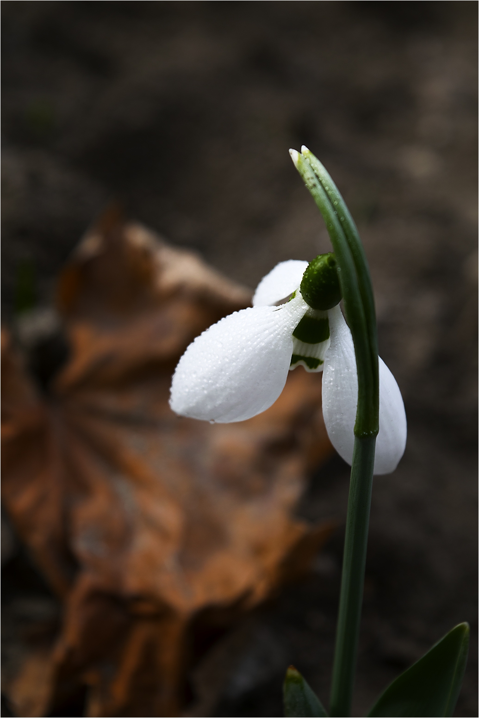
Q1. If I'm looking through this camera, how far away is the drooping white petal at (348, 401), in centimeters? Roughly is fine.
A1. 12

Q2. Depth estimate for the snowdrop flower at (277, 349), please. Give it in centimeters. Roughly is fine.
A2. 11

Q3. what is distance of the point at (258, 364) to the camera
Give it in centimeters. Roughly is fine.
A3. 11

Q4. Need depth of the point at (304, 311) from the camera. Give it in centimeters. Roughly is fine.
A4. 12

